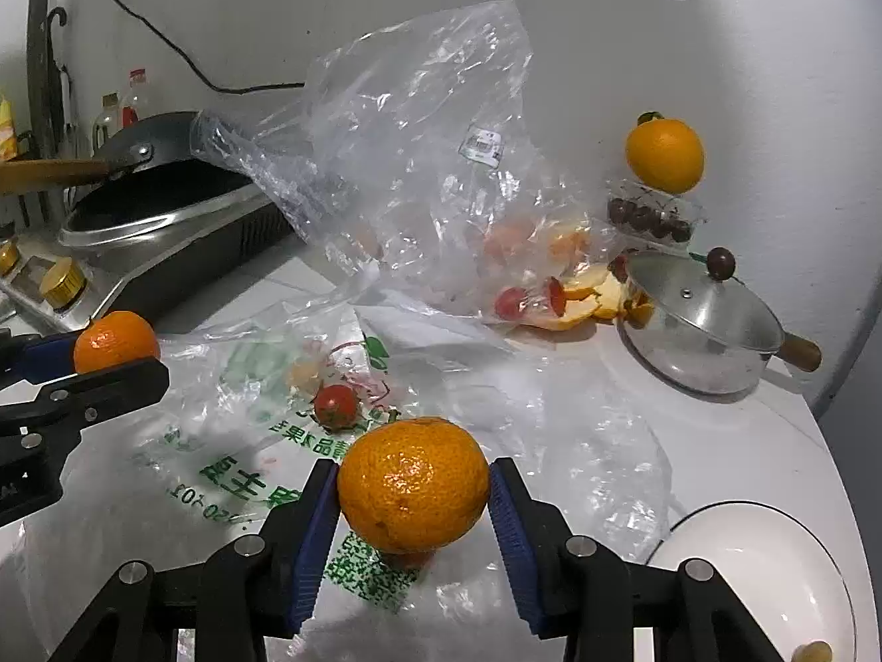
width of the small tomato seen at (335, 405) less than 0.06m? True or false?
true

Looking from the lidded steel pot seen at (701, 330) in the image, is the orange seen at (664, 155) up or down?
up

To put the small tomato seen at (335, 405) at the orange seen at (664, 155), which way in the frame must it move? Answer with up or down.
up

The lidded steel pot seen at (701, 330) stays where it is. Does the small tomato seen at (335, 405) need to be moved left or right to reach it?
right

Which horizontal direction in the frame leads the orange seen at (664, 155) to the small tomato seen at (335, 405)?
left

